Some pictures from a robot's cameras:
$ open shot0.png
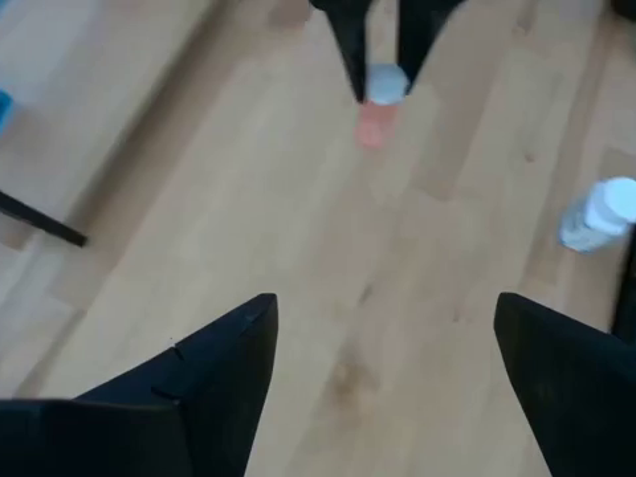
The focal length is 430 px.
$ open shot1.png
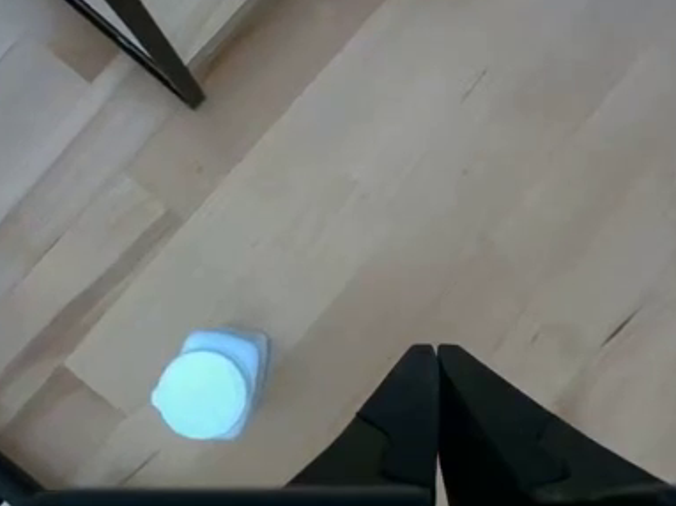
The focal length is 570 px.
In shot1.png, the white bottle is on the left.
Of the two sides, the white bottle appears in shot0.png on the right.
